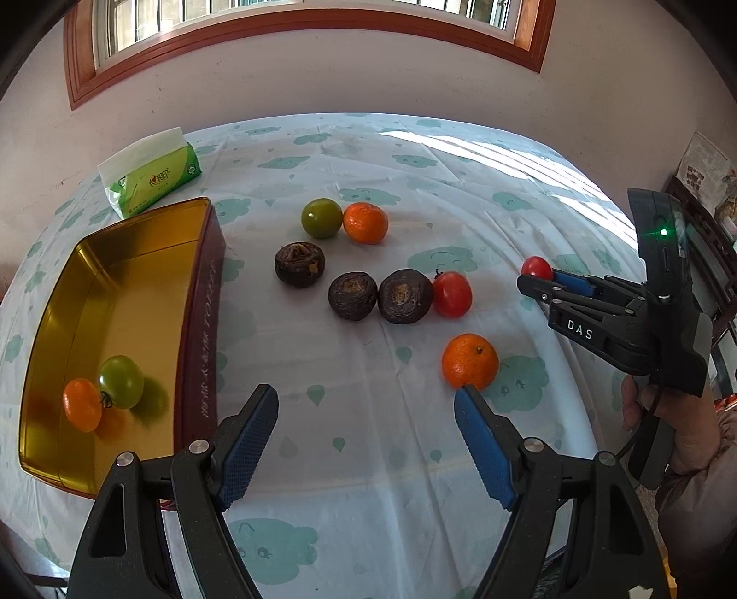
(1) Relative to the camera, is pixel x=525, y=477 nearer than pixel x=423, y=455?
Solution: yes
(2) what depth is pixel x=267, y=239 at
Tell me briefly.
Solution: Roughly 0.247 metres from the viewpoint.
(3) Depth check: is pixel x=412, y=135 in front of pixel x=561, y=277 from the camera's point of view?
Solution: no
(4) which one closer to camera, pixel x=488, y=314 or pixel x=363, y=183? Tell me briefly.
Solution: Should be pixel x=488, y=314.
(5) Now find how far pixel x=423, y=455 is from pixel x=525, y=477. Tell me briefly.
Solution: Somewhere around 0.100 metres.
